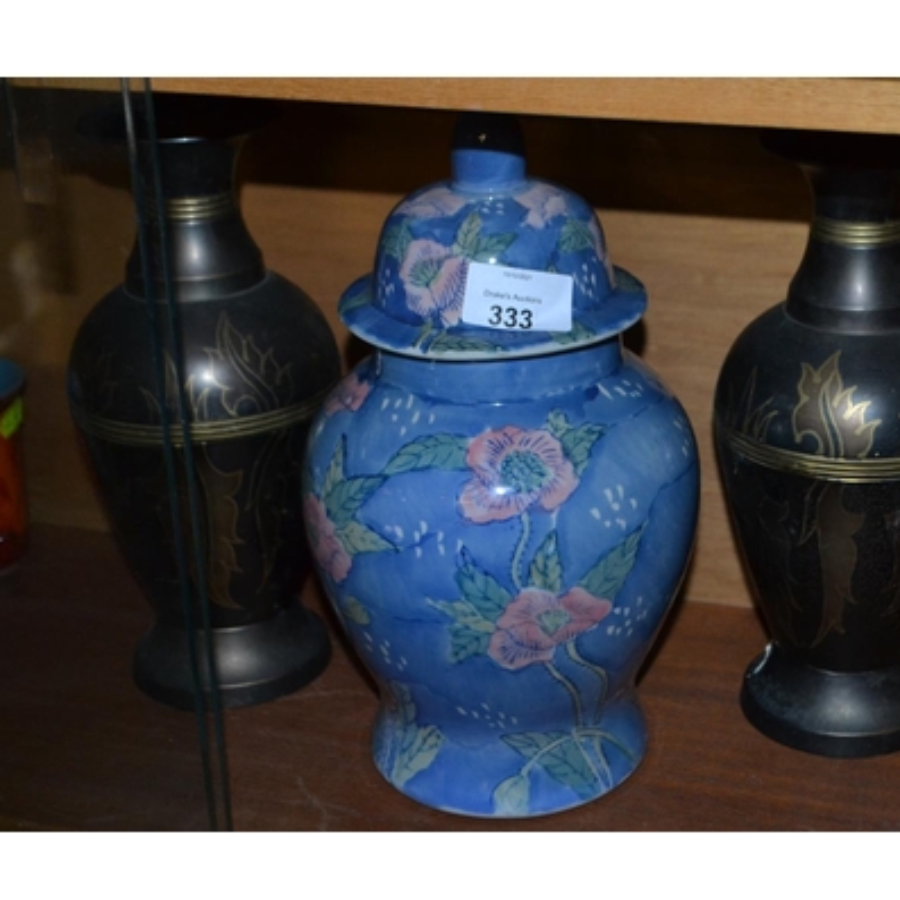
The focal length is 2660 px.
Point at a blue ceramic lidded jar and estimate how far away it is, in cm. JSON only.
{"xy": [502, 495], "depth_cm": 112.7}
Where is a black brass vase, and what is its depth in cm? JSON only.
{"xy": [851, 459], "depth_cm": 116.0}
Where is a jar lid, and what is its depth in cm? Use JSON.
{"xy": [490, 261], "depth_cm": 113.5}
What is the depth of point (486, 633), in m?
1.145
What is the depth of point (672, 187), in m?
1.290
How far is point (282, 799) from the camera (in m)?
1.220
